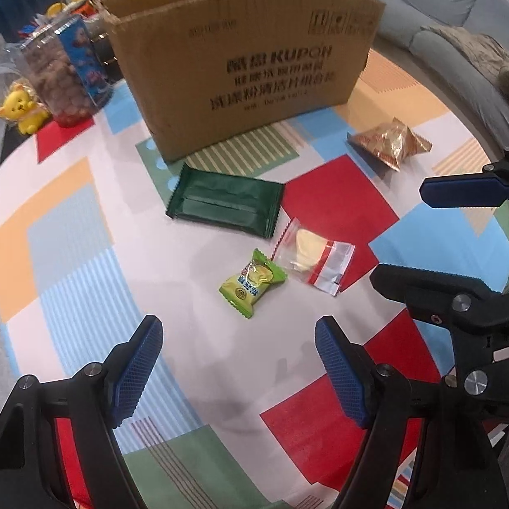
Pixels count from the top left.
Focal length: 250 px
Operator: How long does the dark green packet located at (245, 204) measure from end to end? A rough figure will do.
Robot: Looks like 89 millimetres.
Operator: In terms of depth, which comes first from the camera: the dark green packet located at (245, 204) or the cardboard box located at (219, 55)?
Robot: The cardboard box is in front.
